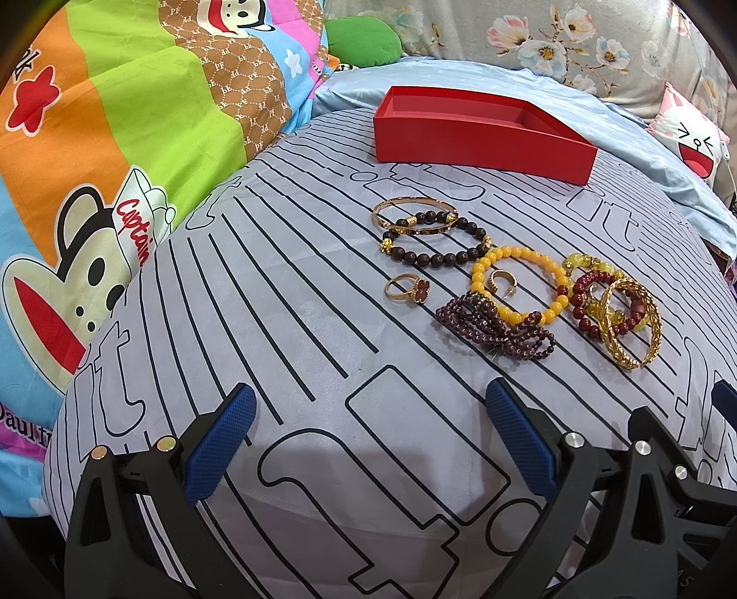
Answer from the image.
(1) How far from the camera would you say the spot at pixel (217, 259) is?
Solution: 18.7 centimeters.
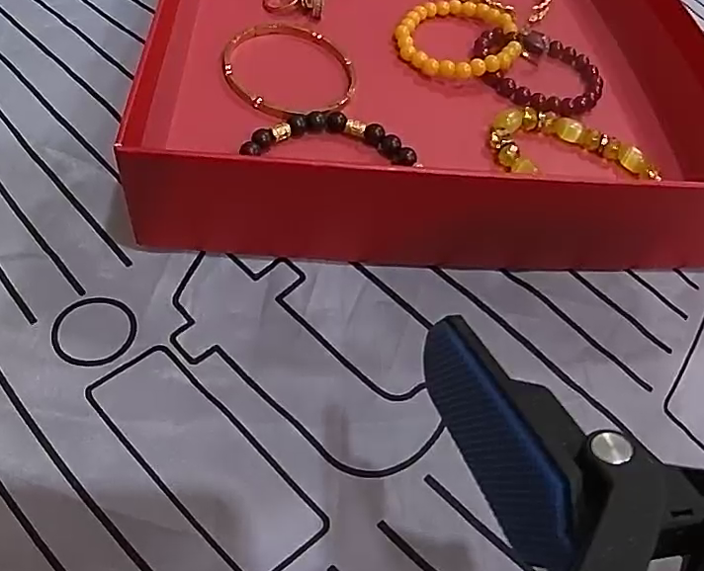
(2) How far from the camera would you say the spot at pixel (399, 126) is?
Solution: 23.9 centimeters.
